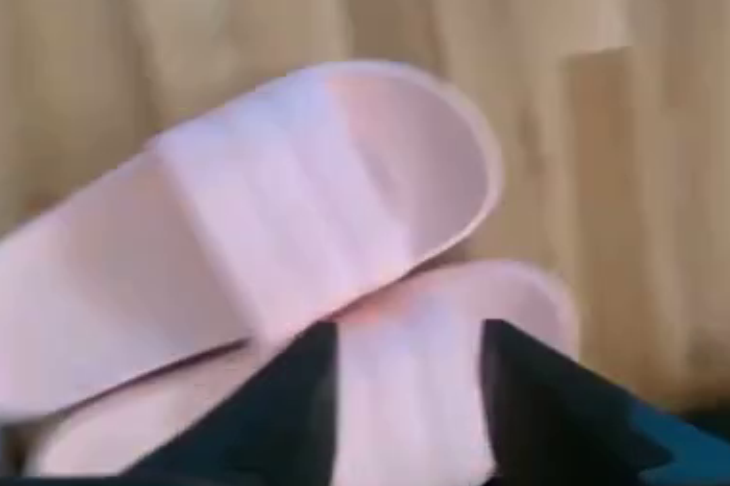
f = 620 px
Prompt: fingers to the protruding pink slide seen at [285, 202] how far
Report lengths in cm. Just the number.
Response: 17.1

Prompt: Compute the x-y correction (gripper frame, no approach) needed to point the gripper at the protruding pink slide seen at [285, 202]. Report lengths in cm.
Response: left 4.3 and down 2.4

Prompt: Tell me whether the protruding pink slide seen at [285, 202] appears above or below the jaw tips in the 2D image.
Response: above

